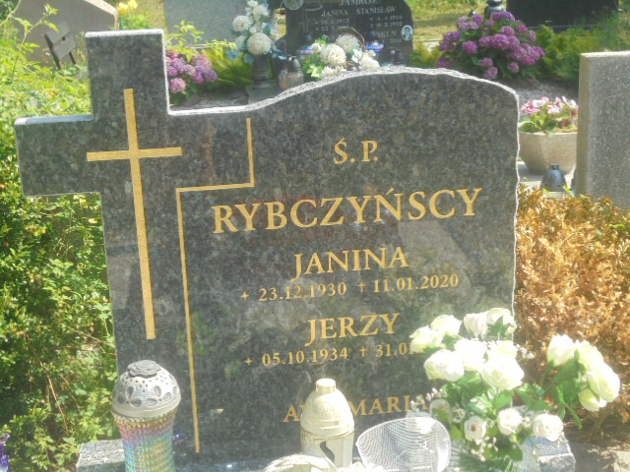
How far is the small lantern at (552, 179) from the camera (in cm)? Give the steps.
Edge pixels: (553, 164), (553, 195)
True size ≈ 12.8 cm
Size in the image = 195 − 164 = 31 px
Focal length ≈ 1020 px
Distance from the camera = focal length × true size / size in the image = 1020 × 12.8 / 31 = 421.2 cm
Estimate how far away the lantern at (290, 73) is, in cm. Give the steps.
Edge pixels: (291, 56), (291, 88)
True size ≈ 18.0 cm
Size in the image = 88 − 56 = 32 px
Distance from the camera = focal length × true size / size in the image = 1020 × 18.0 / 32 = 573.8 cm
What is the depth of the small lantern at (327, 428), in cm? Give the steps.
Edge pixels: (331, 378), (326, 459)
True size ≈ 15.5 cm
Size in the image = √((331 − 326)² + (459 − 378)²) = 81 px
Distance from the camera = focal length × true size / size in the image = 1020 × 15.5 / 81 = 195.2 cm
